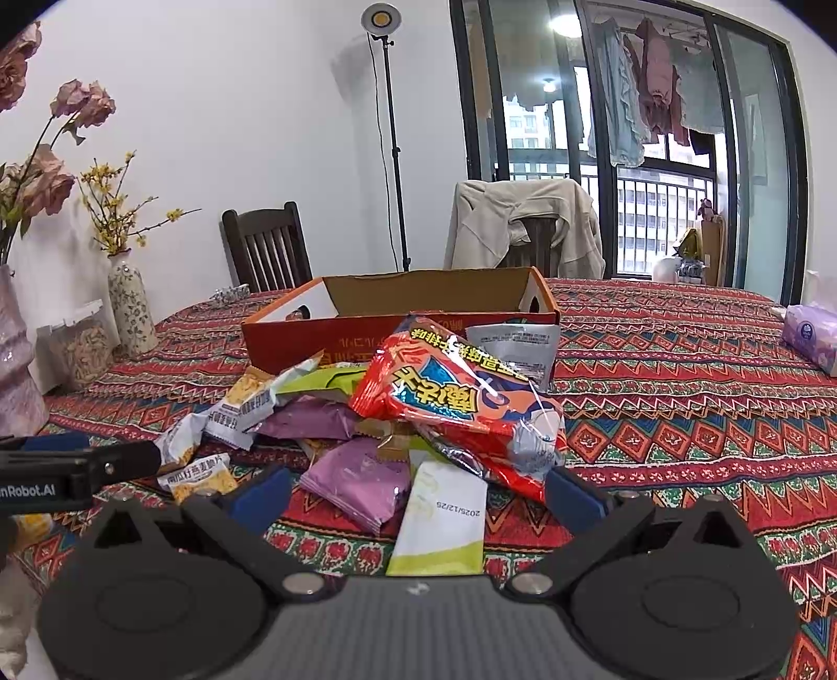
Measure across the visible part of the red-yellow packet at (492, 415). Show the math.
Real size ≈ 13.3 cm
Opposite edges: (375, 357), (563, 451)
Apparent size = √((563 − 375)² + (451 − 357)²) = 210 px
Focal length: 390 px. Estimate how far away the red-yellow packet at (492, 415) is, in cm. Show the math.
Distance = focal length × real size / apparent size = 390 × 13.3 / 210 = 24.7 cm
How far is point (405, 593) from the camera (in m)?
0.054
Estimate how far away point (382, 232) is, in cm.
201.0
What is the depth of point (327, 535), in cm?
21.7
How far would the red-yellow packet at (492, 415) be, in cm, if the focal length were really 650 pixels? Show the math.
Distance = focal length × real size / apparent size = 650 × 13.3 / 210 = 41.2 cm
